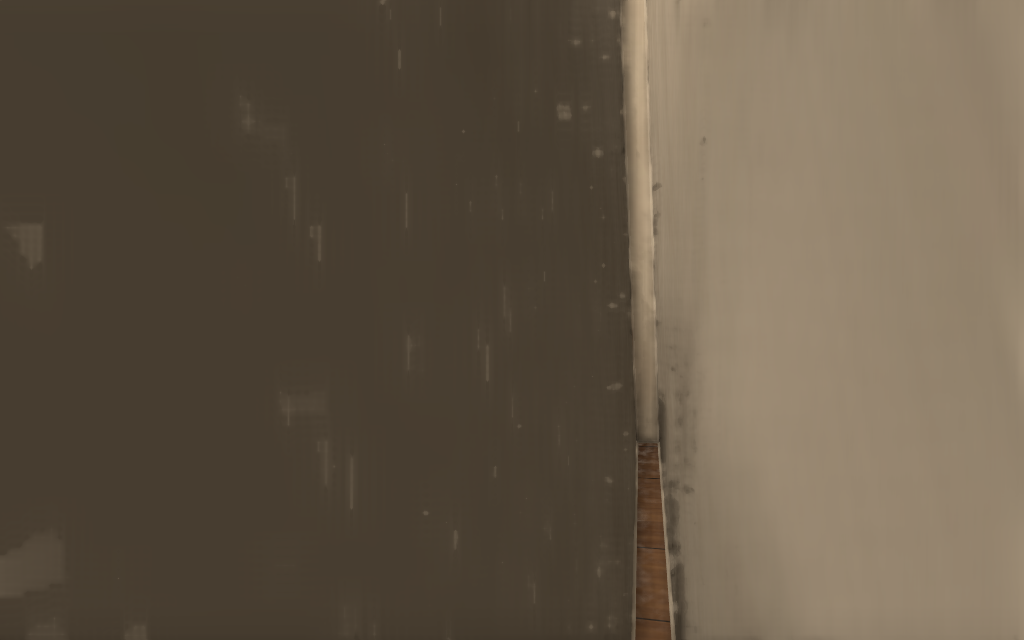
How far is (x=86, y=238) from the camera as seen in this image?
0.053 meters

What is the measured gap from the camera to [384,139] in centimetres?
11.5

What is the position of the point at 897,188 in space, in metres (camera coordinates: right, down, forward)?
(0.069, -0.023, 0.091)

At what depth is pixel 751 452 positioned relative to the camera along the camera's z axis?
0.229 metres

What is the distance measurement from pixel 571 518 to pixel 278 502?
0.318 m

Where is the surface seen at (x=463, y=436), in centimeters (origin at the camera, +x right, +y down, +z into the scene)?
(-1.5, 3.6, 15.8)

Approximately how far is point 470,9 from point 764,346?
16.5cm

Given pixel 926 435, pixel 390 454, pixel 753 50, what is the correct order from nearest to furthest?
1. pixel 926 435
2. pixel 390 454
3. pixel 753 50

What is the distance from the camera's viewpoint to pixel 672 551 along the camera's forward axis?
1.195m

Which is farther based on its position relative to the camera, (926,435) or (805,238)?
(805,238)

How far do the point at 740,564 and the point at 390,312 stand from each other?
0.817 feet

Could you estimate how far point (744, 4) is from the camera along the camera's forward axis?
0.212m

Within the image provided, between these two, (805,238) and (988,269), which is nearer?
(988,269)

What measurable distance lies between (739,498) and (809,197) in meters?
0.182

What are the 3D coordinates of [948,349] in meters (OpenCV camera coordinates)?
(0.066, 0.004, 0.077)

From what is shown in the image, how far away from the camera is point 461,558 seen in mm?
153

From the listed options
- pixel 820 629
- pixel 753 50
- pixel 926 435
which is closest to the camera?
pixel 926 435

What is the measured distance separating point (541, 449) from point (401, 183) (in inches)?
7.30

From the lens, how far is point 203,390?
66mm

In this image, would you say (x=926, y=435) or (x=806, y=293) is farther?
(x=806, y=293)

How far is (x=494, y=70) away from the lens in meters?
0.206

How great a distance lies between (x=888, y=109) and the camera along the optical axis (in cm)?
9.3
